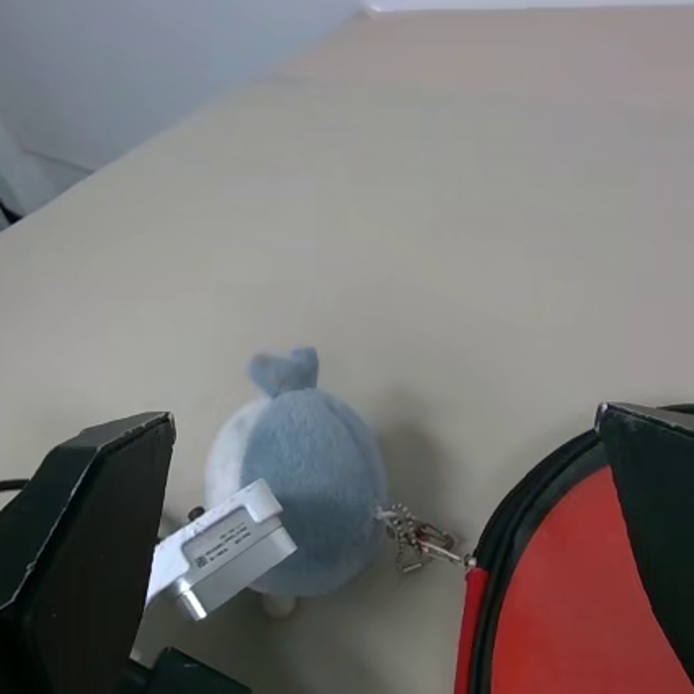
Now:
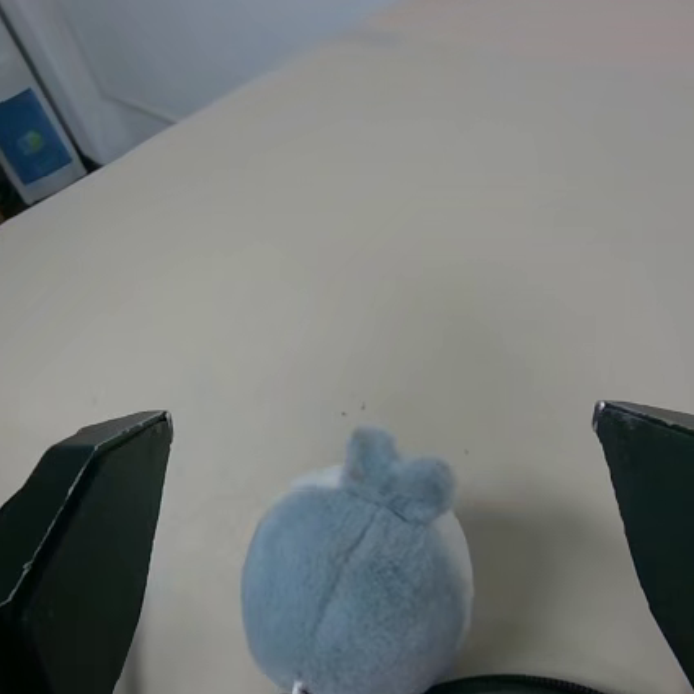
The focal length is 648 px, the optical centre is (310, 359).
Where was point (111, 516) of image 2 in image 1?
on the gripper
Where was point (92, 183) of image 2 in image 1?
[13, 234]
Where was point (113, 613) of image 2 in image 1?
on the gripper
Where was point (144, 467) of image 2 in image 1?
on the gripper
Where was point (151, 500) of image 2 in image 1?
on the gripper
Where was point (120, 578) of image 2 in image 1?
on the gripper
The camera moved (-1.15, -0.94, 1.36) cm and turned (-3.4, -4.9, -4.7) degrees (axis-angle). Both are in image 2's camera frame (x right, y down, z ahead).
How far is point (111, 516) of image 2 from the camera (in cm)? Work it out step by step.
Match in image 1: it moves with the camera, so can't triangulate
Estimated depth ≈ 7.7 cm
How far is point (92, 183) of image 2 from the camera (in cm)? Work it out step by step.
Match in image 1: (13, 234)
Lens distortion: small
Corrected for the turn = (13, 234) rotated by (3.4, 4.9, 4.7) degrees = (86, 177)
Parallax in x = 86 − 92 = -6 px, too small to triangulate
Estimated depth ≈ 60.4 cm
